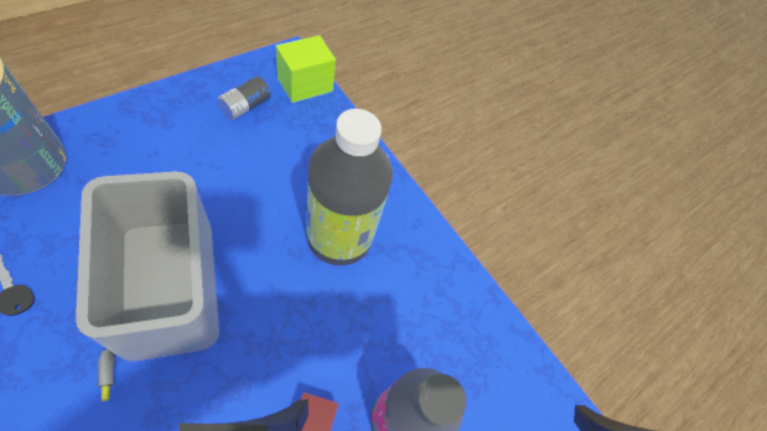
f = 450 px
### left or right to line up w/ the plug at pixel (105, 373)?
Left.

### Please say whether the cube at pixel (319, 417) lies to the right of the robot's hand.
No.

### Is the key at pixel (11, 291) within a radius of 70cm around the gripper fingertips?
Yes.

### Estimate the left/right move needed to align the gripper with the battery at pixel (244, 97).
Left 18.4cm.

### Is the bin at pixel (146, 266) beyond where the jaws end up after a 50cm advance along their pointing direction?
No.

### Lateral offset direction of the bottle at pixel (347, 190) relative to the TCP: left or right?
Left.

